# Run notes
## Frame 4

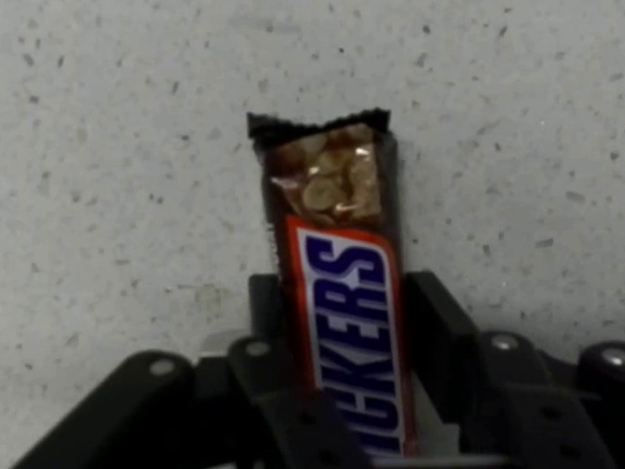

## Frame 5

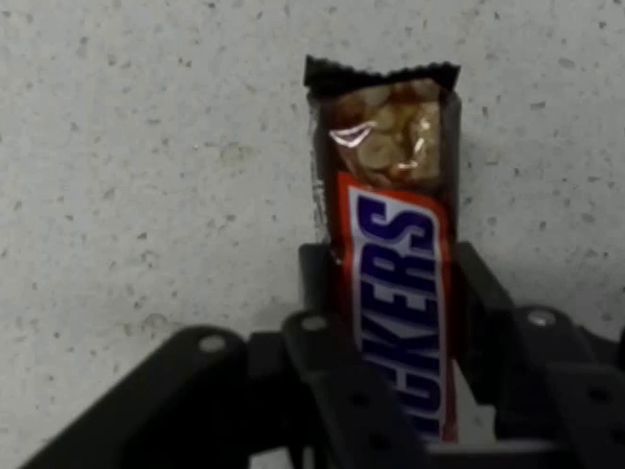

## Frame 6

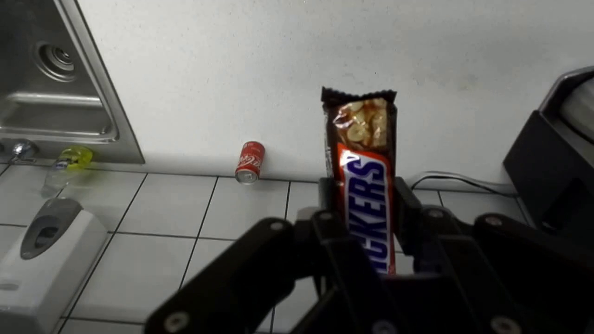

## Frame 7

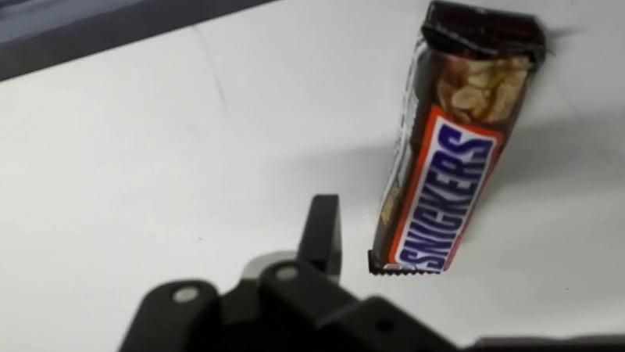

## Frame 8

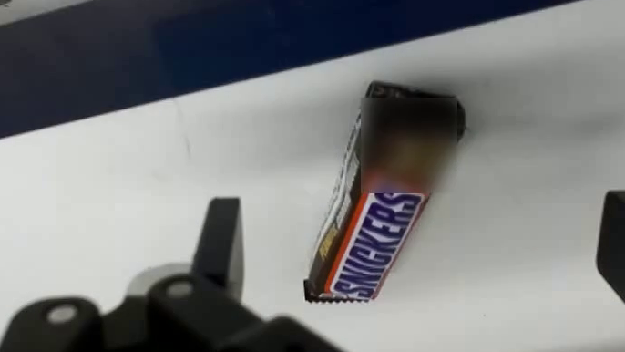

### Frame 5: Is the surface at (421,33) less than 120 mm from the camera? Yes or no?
No

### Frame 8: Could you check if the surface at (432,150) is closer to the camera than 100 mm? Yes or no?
No

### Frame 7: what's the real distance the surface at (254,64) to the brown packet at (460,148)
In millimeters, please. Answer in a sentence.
A straight line from the surface at (254,64) to the brown packet at (460,148) would be 62 mm long.

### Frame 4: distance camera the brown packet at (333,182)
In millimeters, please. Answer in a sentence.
The brown packet at (333,182) is at a depth of 160 mm.

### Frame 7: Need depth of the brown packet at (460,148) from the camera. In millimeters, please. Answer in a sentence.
The camera is separated from the brown packet at (460,148) by 154 mm.

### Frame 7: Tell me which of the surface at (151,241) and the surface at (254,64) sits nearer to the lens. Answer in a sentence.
The surface at (151,241) and the surface at (254,64) differ in depth, and the closer of them is the surface at (254,64).

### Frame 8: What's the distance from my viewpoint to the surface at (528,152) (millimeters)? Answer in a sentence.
From where the picture was taken, the surface at (528,152) is about 240 mm away.

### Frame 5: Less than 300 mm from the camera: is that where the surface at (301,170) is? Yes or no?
Yes

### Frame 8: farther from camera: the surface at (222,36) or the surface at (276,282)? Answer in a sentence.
Of the surface at (222,36) and the surface at (276,282), the camera is farther from the surface at (276,282).

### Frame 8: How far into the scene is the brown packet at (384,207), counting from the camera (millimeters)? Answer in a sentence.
The brown packet at (384,207) lies at roughly 223 mm from the camera.

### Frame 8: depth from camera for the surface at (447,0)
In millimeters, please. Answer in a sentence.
The image puts the surface at (447,0) at a depth of 210 mm.

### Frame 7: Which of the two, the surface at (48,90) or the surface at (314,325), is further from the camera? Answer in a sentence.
Of the surface at (48,90) and the surface at (314,325), the more remote from the camera is the surface at (48,90).

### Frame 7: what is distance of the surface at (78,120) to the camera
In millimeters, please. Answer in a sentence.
The range from the camera to the surface at (78,120) is 185 mm.

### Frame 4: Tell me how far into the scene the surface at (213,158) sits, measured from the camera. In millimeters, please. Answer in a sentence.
The z-distance from the camera to the surface at (213,158) is 172 mm.

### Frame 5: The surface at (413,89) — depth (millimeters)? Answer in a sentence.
The distance from the camera to the surface at (413,89) is 162 mm.

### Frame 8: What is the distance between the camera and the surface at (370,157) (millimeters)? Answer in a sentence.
The surface at (370,157) is at a depth of 210 mm.

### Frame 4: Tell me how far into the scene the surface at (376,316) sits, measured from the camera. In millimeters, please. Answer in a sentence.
The range from the camera to the surface at (376,316) is 162 mm.

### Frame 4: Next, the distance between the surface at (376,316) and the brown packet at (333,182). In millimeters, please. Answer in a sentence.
The real-world distance between the surface at (376,316) and the brown packet at (333,182) is approximately 34 mm.

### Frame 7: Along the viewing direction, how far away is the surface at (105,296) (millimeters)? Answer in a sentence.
The image puts the surface at (105,296) at a depth of 258 mm.

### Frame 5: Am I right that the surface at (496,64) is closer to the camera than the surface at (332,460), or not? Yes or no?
No

